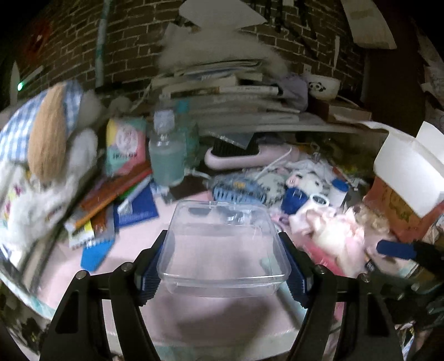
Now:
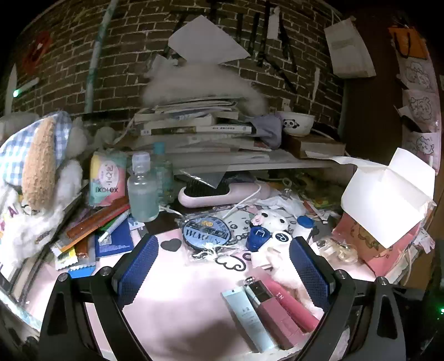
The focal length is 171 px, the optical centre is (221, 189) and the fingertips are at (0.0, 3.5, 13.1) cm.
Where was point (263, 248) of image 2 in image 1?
[301, 212]
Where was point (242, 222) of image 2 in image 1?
[274, 184]
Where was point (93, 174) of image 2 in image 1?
[109, 140]
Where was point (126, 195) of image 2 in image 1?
[147, 160]
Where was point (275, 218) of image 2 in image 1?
[311, 180]
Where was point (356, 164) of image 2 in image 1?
[387, 129]
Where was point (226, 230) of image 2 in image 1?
[260, 192]
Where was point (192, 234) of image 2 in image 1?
[224, 196]
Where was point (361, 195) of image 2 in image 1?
[396, 160]
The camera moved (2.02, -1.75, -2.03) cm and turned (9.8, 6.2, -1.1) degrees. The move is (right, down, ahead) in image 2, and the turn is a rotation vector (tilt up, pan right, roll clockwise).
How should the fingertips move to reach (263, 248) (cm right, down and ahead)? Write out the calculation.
Match in image 1: (301, 212)
Lens distortion: too large to triangulate
Depth by eye ≈ 20.9 cm
Right of the camera ≈ 5.5 cm
Down from the camera ≈ 7.8 cm
Offset = (right, down, depth) − fingertips = (5.5, 7.8, 20.9) − (0.0, 3.5, 13.1) = (5.5, 4.3, 7.8) cm
Is that point where the fingertips would close? no
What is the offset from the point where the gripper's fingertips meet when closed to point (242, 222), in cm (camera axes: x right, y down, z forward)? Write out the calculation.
Match in image 1: (274, 184)
Lens distortion: too large to triangulate
Depth by eye ≈ 29.3 cm
Right of the camera = (x − centre x) × depth ÷ focal length = (242 − 221) × 29.3 ÷ 171 = 3.6 cm
Down from the camera = (y − centre y) × depth ÷ focal length = (222 − 189) × 29.3 ÷ 171 = 5.7 cm
Offset = (right, down, depth) − fingertips = (3.6, 5.7, 29.3) − (0.0, 3.5, 13.1) = (3.6, 2.2, 16.2) cm
Is that point where the fingertips would close? no
